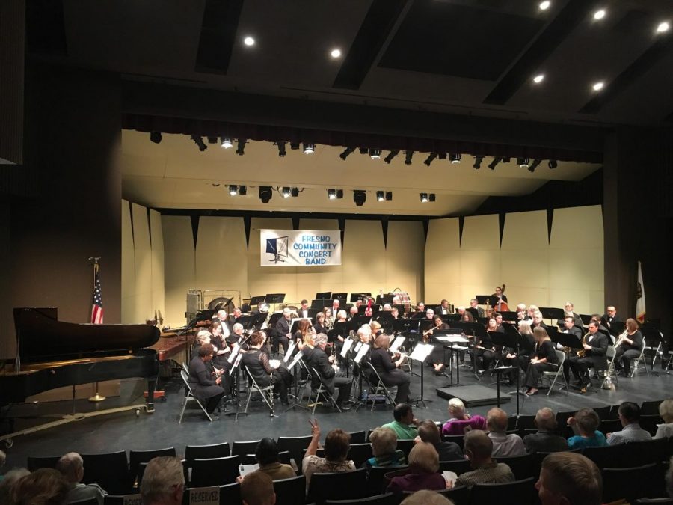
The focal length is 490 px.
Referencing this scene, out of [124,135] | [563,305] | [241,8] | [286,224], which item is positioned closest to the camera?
[241,8]

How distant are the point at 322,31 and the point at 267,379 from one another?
19.7 ft

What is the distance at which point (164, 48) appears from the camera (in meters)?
8.12

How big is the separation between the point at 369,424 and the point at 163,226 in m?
12.7

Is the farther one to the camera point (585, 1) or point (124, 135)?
point (124, 135)

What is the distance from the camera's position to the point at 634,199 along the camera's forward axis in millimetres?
12711

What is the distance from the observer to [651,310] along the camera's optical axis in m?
12.8

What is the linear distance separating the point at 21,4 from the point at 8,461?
548cm

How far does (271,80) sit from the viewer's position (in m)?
9.10

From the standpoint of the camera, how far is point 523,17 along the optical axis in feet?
28.7

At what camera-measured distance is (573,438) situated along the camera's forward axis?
4578 millimetres

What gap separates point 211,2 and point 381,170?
285 inches

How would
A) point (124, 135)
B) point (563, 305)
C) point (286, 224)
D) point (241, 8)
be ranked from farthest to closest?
point (286, 224), point (563, 305), point (124, 135), point (241, 8)

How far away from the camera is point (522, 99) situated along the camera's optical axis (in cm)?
1060

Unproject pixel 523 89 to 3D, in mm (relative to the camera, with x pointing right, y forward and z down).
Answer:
(3948, 10305, -3450)

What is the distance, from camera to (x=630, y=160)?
1267 cm

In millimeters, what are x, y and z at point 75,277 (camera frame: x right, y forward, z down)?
(-4453, 8320, 422)

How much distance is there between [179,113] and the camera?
30.3 feet

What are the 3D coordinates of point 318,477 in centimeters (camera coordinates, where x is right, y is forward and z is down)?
(-14, 360, 166)

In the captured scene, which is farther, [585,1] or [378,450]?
[585,1]

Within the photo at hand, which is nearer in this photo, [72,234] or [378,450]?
[378,450]

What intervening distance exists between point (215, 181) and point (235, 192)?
52.9 inches

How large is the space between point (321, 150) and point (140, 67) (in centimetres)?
529
